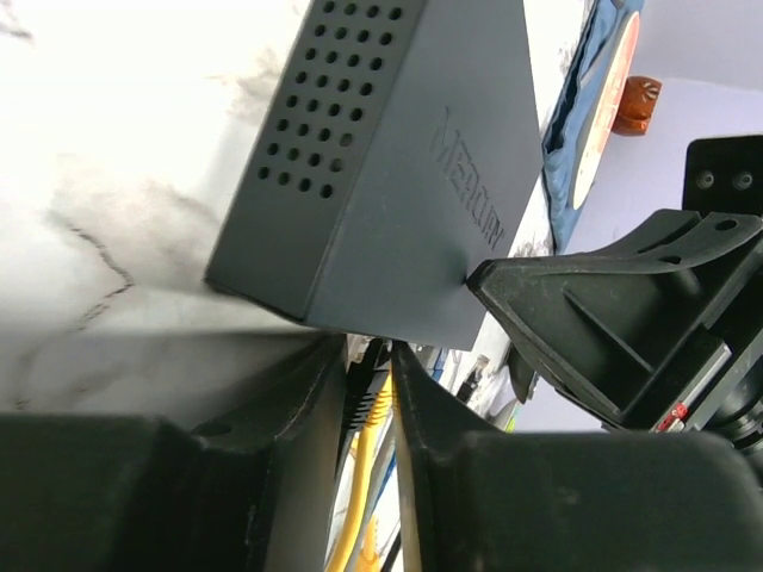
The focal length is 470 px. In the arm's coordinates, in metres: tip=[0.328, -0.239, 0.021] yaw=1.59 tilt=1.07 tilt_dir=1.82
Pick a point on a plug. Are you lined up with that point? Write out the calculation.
Plug: pixel (364, 391)
Where the gripper would land if lowered vertically: (364, 350)
Offset right in the picture ≈ -0.010 m
Offset up in the picture ≈ -0.007 m
Picture right, in the arm's axes = (cos(yaw), sin(yaw)) = (cos(1.59), sin(1.59)) = (-0.019, 1.000)
Picture up, in the arm's axes = (-sin(yaw), cos(yaw)) = (-1.000, -0.019)
Move = offset right × picture right + offset up × picture up = -0.010 × (-0.019, 1.000) + (-0.007) × (-1.000, -0.019) = (0.007, -0.010) m
New position = tip + move = (0.328, -0.239) + (0.007, -0.010) = (0.335, -0.249) m
Length of the move = √(0.007² + (-0.010)²) = 0.012 m
Lined up (within 0.02 m)? 0.012 < 0.02, so yes
